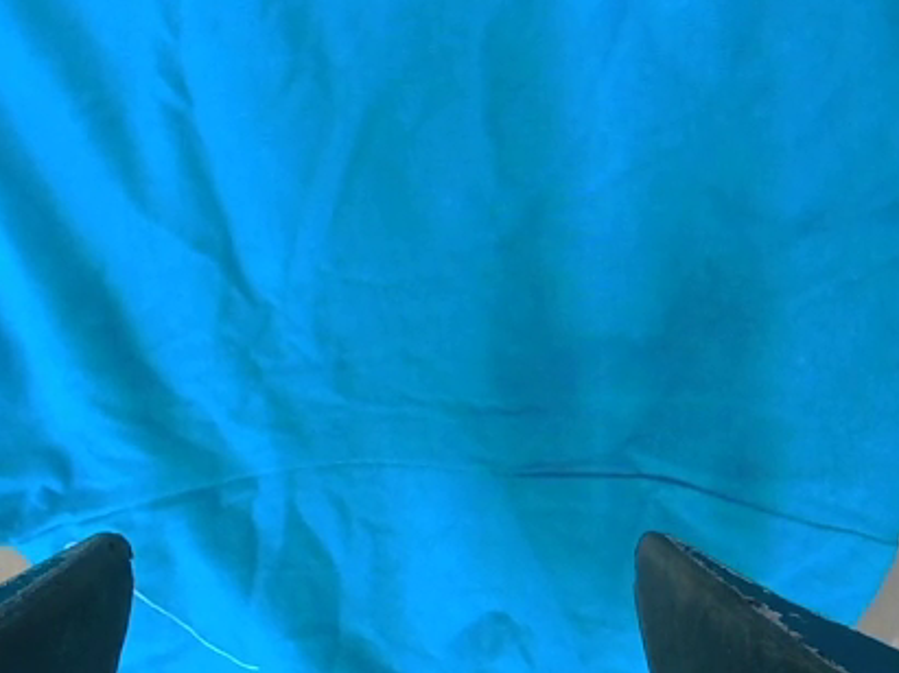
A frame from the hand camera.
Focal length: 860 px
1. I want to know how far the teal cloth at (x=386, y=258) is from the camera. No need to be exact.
~183 millimetres
